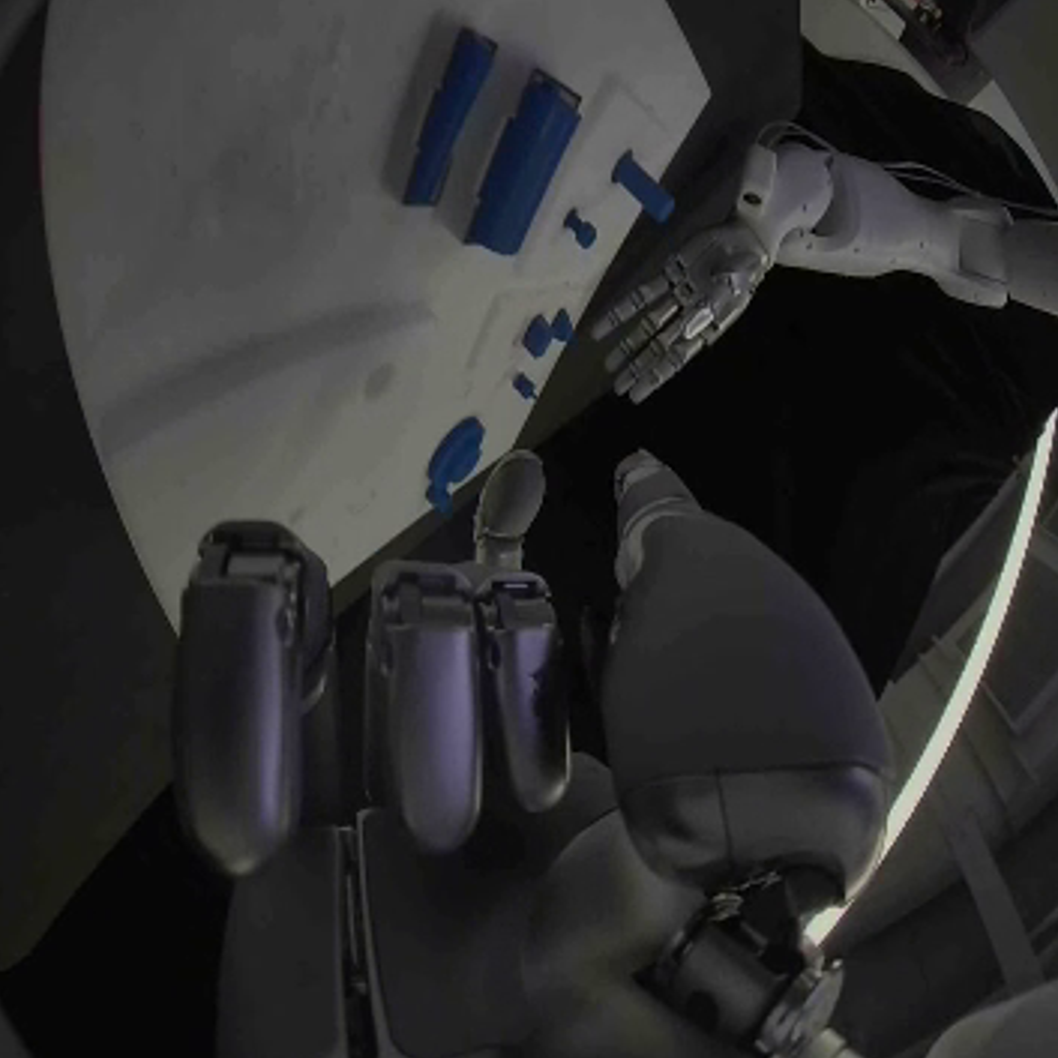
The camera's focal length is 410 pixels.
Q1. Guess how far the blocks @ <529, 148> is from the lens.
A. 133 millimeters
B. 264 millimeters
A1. A

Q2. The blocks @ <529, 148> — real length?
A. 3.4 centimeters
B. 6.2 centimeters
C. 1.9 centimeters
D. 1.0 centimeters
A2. B

